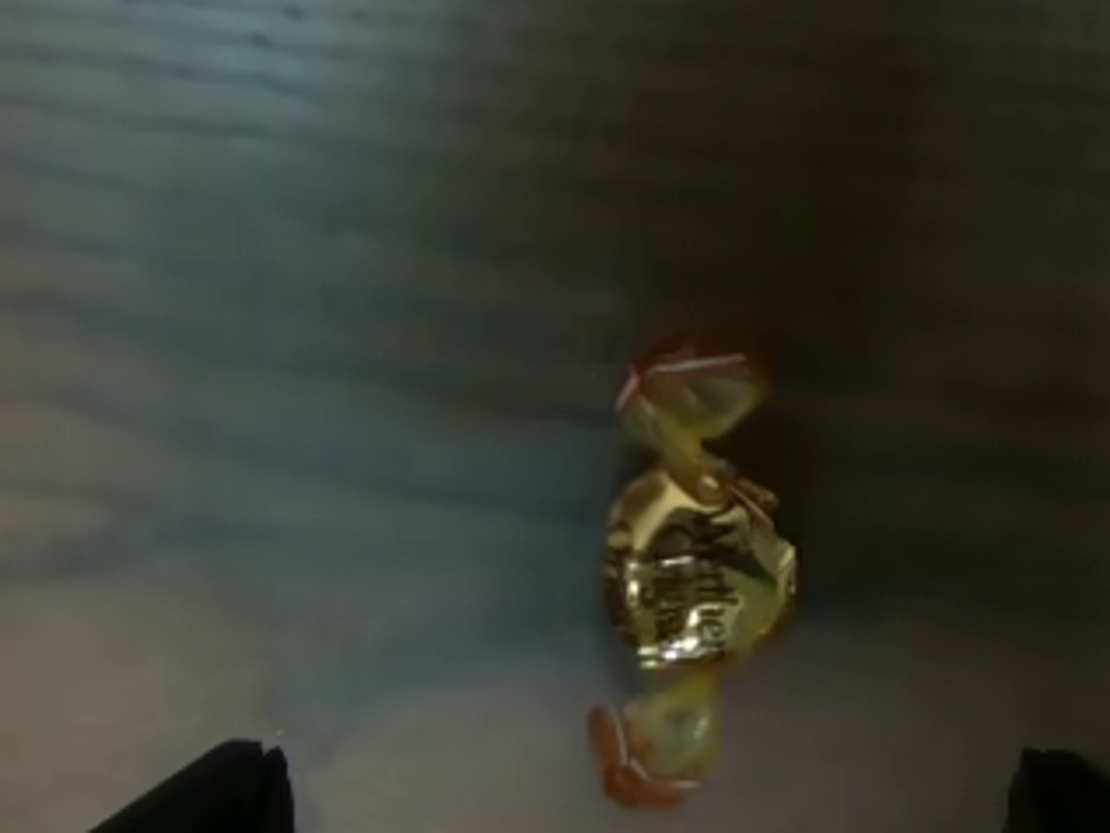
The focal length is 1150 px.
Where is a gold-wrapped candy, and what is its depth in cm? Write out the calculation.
Location: (695, 547)
Edge pixels: (603, 568), (791, 585)
Size in pixels = √((791 − 603)² + (585 − 568)²) = 189 px
Physical size ≈ 2.1 cm
Depth = focal length × physical size ÷ size in pixels = 1150 × 2.1 ÷ 189 = 12.8 cm
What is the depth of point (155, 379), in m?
0.126
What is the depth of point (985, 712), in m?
0.143
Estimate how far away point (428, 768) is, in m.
0.145
